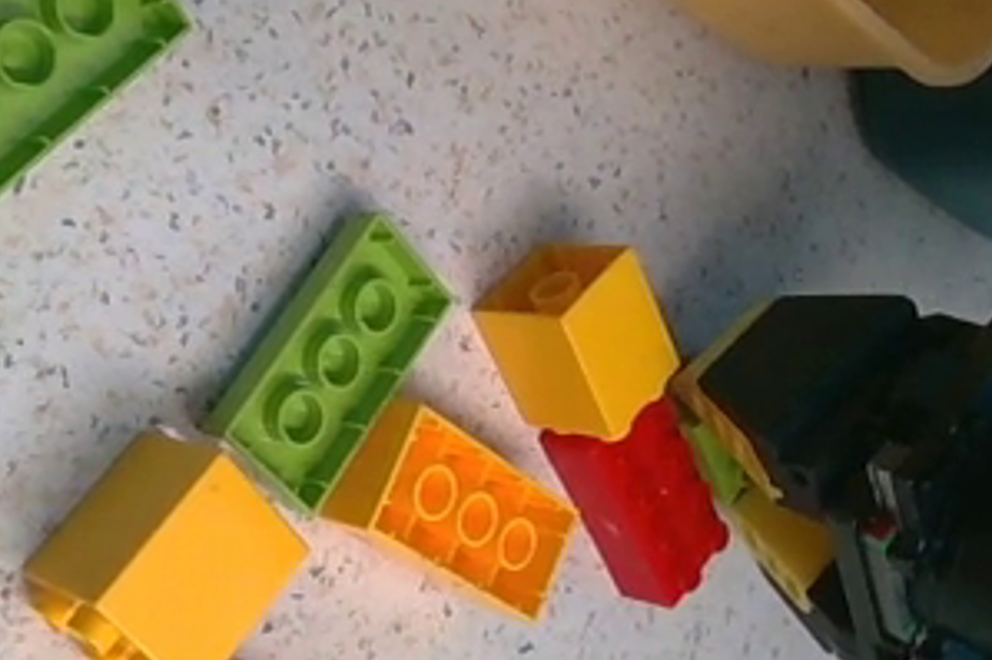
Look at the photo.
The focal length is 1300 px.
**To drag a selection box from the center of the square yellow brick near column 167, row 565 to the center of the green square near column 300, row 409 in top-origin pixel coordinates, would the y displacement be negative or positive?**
negative

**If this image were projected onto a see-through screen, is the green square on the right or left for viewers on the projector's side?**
left

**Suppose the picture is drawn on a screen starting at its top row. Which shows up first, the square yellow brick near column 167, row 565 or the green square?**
the green square

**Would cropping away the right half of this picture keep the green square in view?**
yes

